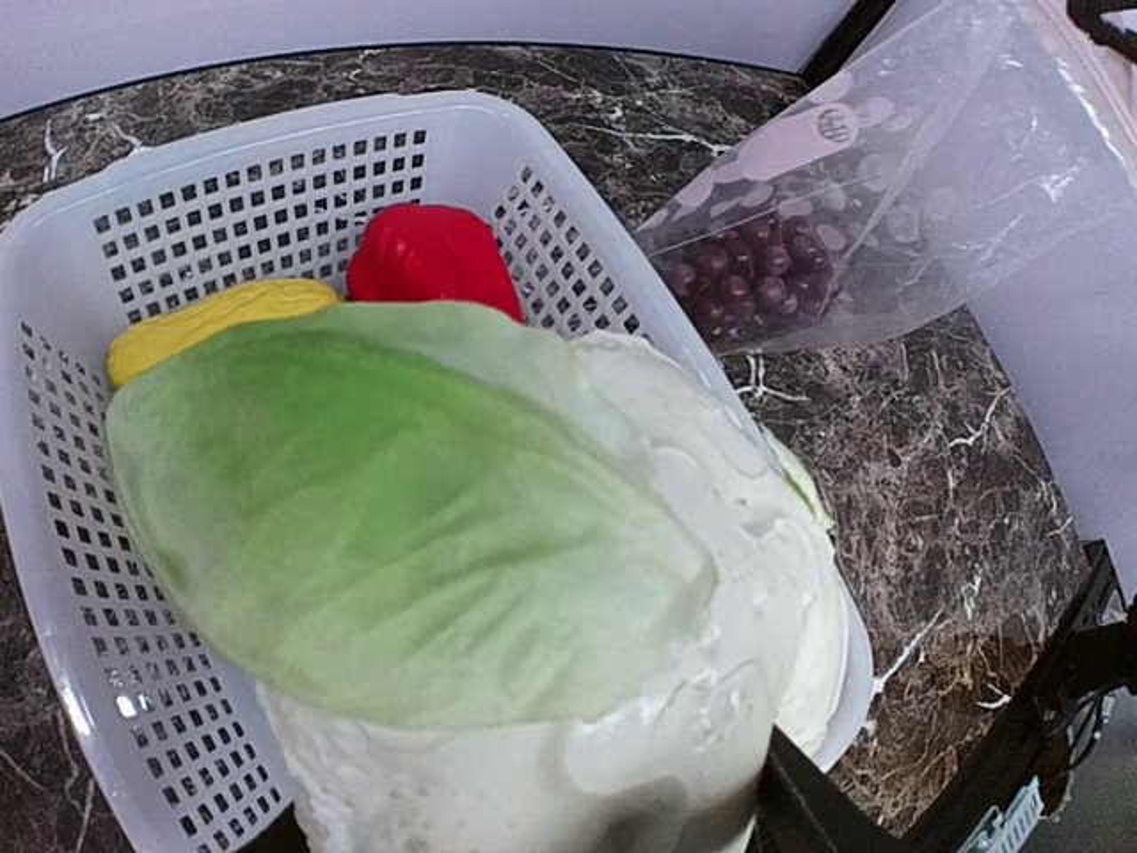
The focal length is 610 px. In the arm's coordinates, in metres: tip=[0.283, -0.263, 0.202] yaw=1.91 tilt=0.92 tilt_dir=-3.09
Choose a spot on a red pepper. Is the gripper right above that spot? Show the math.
Red pepper: at (423, 253)
Where the gripper would land: (567, 751)
Offset right in the image ≈ -0.024 m
Offset up in the image ≈ 0.196 m
Image right, in the arm's axes = (cos(yaw), sin(yaw)) = (cos(1.91), sin(1.91)) = (-0.333, 0.943)
Image up, in the arm's axes = (-sin(yaw), cos(yaw)) = (-0.943, -0.333)
Move = offset right × image right + offset up × image up = -0.024 × (-0.333, 0.943) + 0.196 × (-0.943, -0.333) = (-0.177, -0.088) m
Goal = tip + move = (0.283, -0.263) + (-0.177, -0.088) = (0.106, -0.351) m
Distance to move = √((-0.177)² + (-0.088)²) = 0.198 m
Lined up (within 0.02 m)? 0.198 ≥ 0.02, so no
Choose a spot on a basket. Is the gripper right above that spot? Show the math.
Basket: at (274, 196)
Where the gripper would land: (567, 751)
Offset right in the image ≈ -0.100 m
Offset up in the image ≈ 0.216 m
Image right, in the arm's axes = (cos(yaw), sin(yaw)) = (cos(1.91), sin(1.91)) = (-0.333, 0.943)
Image up, in the arm's axes = (-sin(yaw), cos(yaw)) = (-0.943, -0.333)
Move = offset right × image right + offset up × image up = -0.100 × (-0.333, 0.943) + 0.216 × (-0.943, -0.333) = (-0.170, -0.166) m
Goal = tip + move = (0.283, -0.263) + (-0.170, -0.166) = (0.113, -0.429) m
Distance to move = √((-0.170)² + (-0.166)²) = 0.238 m
Lined up (within 0.02 m)? 0.238 ≥ 0.02, so no
